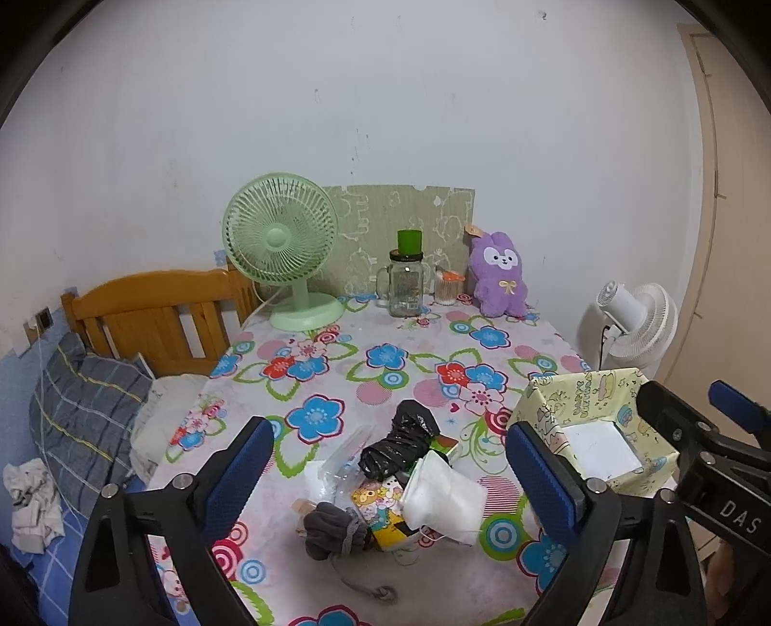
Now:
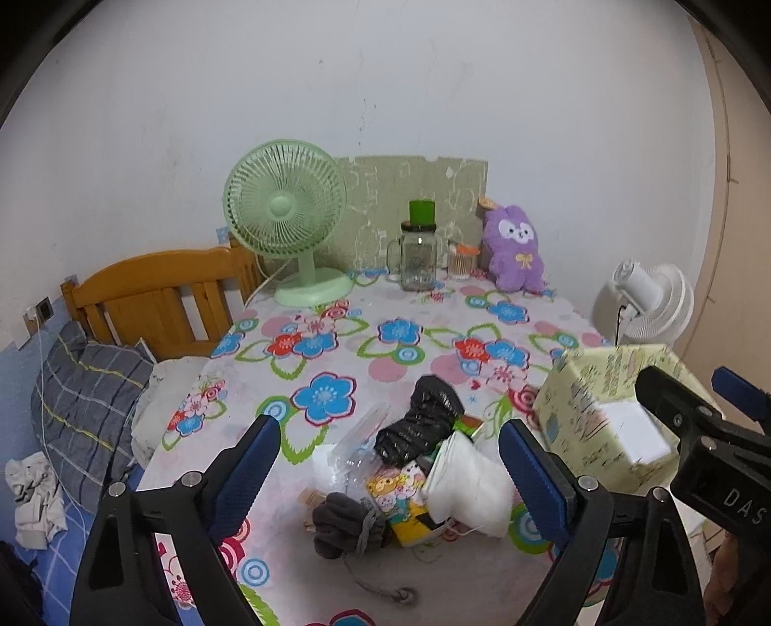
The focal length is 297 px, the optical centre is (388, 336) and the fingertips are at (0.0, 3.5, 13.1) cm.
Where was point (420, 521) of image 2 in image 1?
[397, 528]
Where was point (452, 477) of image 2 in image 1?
[425, 490]
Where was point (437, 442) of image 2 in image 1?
[414, 460]
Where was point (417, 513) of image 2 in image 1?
[395, 521]
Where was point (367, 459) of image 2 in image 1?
[352, 473]
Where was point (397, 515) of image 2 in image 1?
[377, 522]
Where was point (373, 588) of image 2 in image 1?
[357, 586]
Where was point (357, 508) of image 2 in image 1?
[343, 516]
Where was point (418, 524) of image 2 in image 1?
[396, 531]
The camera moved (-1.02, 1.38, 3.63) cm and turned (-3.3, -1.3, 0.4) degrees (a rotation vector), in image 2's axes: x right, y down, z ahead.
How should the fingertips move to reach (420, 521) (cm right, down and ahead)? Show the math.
Match in image 1: (397, 528)
Lens distortion: too large to triangulate
Depth ≈ 20.2 cm
Right of the camera ≈ 2.5 cm
Down from the camera ≈ 14.7 cm
From the fingertips = (right, down, depth) − fingertips = (2.5, 14.7, 20.2) − (0.0, 3.5, 13.1) = (2.5, 11.2, 7.1) cm
Between the fingers? no
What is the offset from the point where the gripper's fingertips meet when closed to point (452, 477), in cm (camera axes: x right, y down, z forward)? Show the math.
Match in image 1: (425, 490)
Lens distortion: too large to triangulate
Depth ≈ 21.0 cm
Right of the camera ≈ 5.0 cm
Down from the camera ≈ 11.0 cm
From the fingertips = (right, down, depth) − fingertips = (5.0, 11.0, 21.0) − (0.0, 3.5, 13.1) = (5.0, 7.5, 7.9) cm
Between the fingers? no
